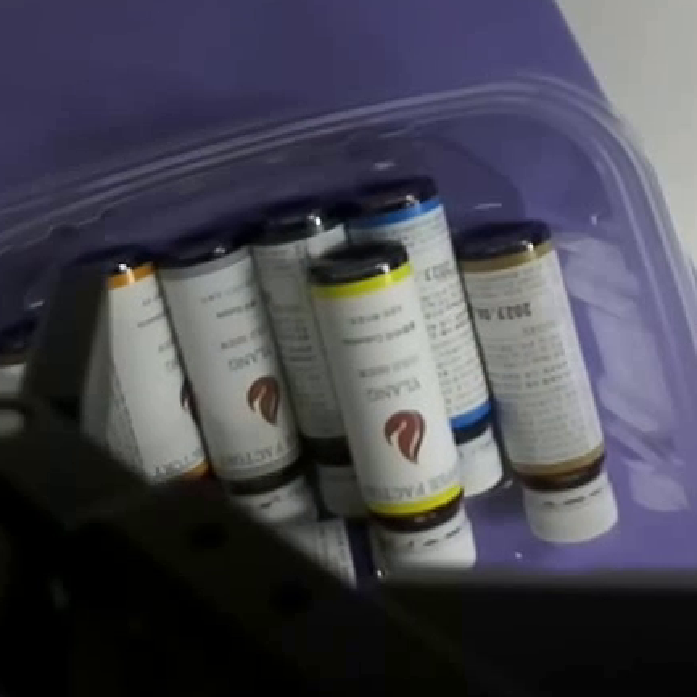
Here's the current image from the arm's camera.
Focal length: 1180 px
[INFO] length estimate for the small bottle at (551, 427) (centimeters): 8.3
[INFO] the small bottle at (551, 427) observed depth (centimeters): 29.1
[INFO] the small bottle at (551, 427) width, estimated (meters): 0.023
